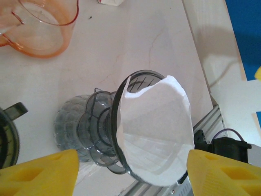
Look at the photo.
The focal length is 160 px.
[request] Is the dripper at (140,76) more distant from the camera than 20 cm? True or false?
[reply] false
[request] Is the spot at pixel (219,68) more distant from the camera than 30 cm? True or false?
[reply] true
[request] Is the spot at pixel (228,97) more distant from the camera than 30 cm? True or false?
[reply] true
